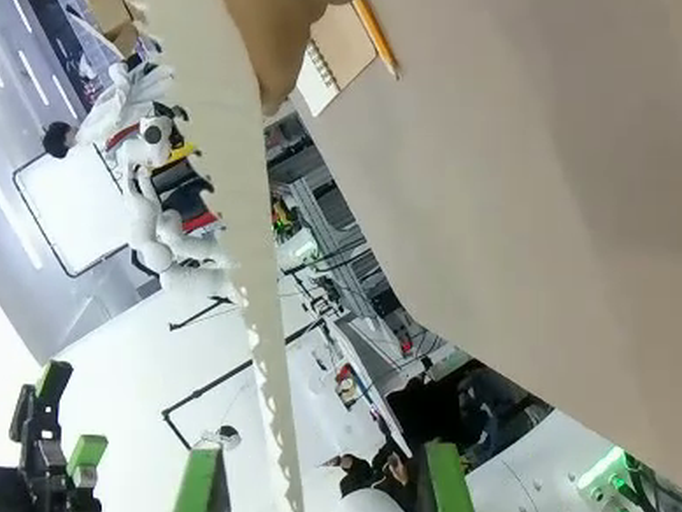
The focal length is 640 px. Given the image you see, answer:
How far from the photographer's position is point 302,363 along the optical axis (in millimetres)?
2639

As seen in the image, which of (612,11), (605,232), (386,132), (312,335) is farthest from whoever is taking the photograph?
(312,335)

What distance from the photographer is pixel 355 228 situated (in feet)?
7.864

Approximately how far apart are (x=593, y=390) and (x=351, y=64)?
32.5 centimetres

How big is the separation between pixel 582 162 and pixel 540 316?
18.0 cm

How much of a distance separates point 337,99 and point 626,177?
40.2 centimetres

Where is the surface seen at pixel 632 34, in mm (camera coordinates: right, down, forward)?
(110, -86, 216)

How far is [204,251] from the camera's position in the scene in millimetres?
2642

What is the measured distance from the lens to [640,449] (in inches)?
15.55

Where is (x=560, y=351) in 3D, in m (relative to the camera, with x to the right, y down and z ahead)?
(0.163, 0.069, 0.451)

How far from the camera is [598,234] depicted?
1.047 feet

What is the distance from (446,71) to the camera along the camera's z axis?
0.381 metres

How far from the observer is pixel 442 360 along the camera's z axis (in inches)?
119.97

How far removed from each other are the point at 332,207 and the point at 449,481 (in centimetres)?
228.2

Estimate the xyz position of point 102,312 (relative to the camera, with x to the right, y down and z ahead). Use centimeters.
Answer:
(-165.3, 37.8, 420.4)

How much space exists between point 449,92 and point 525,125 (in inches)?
2.98

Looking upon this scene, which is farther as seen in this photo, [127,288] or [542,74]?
[127,288]

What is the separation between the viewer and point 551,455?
74.3 cm

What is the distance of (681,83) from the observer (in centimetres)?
20.6

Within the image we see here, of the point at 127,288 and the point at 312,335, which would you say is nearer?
the point at 312,335

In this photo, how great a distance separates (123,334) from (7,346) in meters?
0.849

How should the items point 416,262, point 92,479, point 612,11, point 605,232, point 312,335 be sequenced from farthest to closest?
point 312,335
point 416,262
point 92,479
point 605,232
point 612,11

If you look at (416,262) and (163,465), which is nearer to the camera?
(416,262)
